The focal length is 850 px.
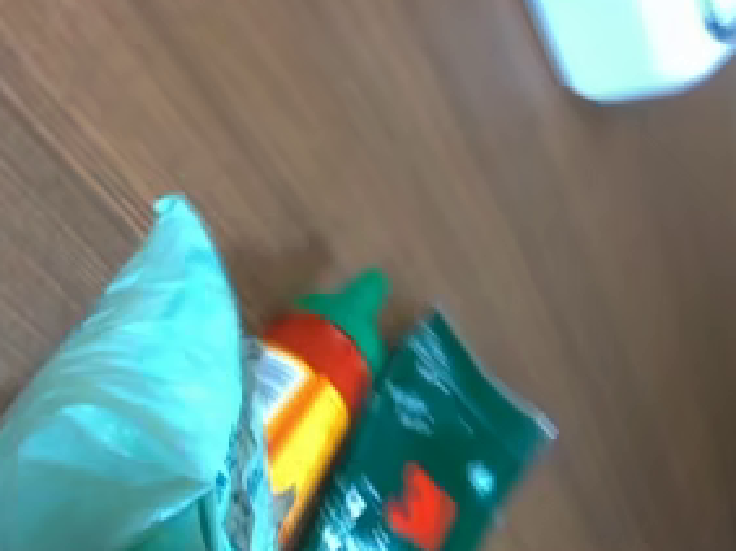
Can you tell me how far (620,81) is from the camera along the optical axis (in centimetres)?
44.6

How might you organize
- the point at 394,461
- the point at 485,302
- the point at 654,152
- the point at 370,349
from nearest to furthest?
the point at 370,349, the point at 394,461, the point at 485,302, the point at 654,152

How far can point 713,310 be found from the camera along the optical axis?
662 millimetres

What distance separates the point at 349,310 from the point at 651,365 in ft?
1.078

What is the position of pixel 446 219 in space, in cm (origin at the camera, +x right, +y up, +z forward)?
(3.4, 2.5, 39.9)

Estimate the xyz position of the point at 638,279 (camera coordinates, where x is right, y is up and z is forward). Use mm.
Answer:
(165, -4, 560)

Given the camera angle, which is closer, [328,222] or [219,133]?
[219,133]

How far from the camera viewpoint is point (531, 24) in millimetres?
434

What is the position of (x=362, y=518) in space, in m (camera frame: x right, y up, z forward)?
(-0.003, -0.102, 0.352)

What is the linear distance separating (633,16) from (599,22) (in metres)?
0.015

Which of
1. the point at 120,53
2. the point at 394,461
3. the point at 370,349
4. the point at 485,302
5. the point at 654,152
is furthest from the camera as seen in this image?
the point at 654,152

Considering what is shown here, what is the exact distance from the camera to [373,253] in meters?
0.363

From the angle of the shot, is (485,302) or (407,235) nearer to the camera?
(407,235)

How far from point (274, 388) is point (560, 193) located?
0.238 m

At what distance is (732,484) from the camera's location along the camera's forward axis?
755 mm

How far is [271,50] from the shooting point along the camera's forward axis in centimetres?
31.0

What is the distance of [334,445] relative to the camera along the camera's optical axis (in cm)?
33.2

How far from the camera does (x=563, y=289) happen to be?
1.602 feet

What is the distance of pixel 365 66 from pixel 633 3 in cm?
13.6

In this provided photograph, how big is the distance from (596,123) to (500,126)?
9.3 centimetres

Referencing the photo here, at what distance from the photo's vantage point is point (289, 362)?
30.4 cm

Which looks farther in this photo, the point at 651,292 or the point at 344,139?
the point at 651,292

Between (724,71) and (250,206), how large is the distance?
0.423 metres
